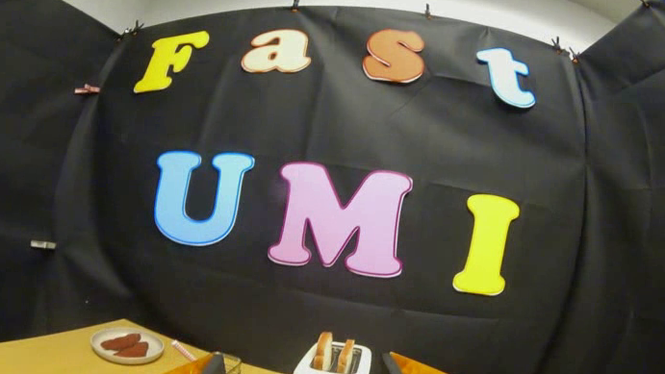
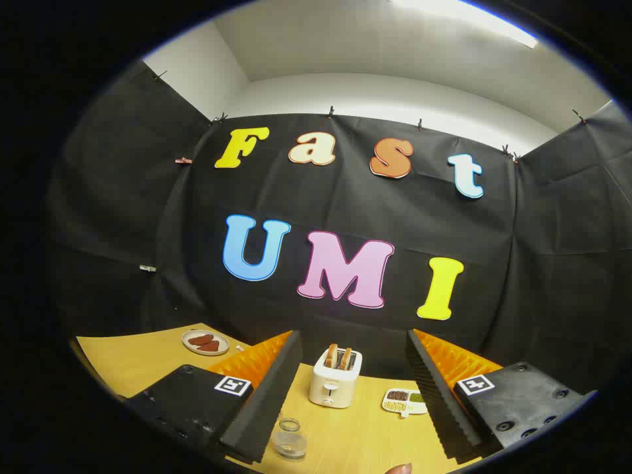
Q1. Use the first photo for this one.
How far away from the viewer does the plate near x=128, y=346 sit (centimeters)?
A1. 55.6 cm.

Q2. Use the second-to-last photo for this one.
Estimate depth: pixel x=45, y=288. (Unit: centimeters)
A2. 74.1 cm.

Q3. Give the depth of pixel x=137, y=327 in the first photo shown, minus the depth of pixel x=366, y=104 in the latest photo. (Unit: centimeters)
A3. -34.5 cm.

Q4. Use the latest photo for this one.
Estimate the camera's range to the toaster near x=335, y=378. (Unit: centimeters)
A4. 43.3 cm.

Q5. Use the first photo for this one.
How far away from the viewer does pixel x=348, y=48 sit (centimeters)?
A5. 94.5 cm.

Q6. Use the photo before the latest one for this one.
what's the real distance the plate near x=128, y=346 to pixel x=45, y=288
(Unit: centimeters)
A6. 59.3 cm.

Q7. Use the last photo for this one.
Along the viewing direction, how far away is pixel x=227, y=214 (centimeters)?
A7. 99.7 cm.

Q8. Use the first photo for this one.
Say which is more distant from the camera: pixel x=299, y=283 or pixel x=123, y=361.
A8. Pixel x=299, y=283.

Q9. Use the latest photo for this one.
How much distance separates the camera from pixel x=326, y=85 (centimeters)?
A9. 117.9 cm.

